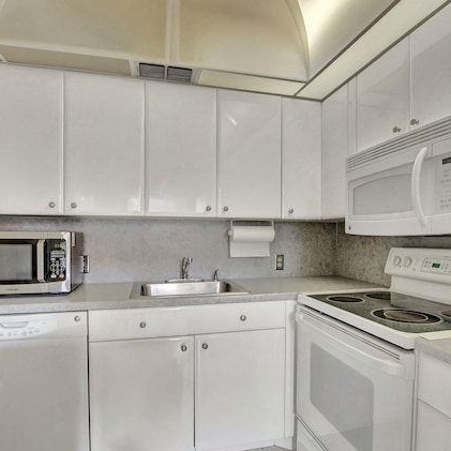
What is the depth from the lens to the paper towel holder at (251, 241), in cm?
223.0
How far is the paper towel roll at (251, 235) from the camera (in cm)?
219.1
